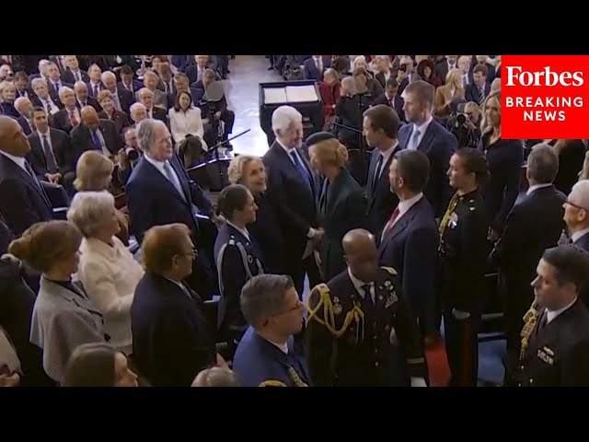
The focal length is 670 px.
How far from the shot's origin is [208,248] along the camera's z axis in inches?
97.6

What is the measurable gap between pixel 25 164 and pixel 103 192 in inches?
18.3

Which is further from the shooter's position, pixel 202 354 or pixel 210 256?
pixel 210 256

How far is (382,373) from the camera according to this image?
206 centimetres

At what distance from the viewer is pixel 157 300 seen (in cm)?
184

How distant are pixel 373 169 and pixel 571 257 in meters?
0.85

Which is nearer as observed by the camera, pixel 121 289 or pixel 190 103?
pixel 121 289

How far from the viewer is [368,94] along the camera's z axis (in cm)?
311

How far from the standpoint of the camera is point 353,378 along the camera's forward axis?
2049 mm

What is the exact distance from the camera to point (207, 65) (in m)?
2.53

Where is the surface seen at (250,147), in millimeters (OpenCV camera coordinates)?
(-175, -292, 2664)

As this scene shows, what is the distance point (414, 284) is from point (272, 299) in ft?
1.95

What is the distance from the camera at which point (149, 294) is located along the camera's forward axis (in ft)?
6.12

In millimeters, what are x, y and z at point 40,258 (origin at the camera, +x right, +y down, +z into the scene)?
(-716, 105, 1885)

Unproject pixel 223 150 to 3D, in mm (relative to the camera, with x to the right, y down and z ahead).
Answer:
(-307, -303, 2871)

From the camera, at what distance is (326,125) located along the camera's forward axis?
2736 millimetres

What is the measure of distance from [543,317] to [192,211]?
4.35 ft

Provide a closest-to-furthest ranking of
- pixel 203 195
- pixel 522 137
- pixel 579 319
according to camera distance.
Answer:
pixel 579 319, pixel 522 137, pixel 203 195

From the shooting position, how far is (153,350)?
1.86m

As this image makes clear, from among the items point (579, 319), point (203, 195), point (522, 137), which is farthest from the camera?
point (203, 195)

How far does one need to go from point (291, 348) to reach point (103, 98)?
194 cm

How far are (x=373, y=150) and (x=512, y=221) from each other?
1.98 feet

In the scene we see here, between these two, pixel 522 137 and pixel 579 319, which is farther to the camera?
pixel 522 137
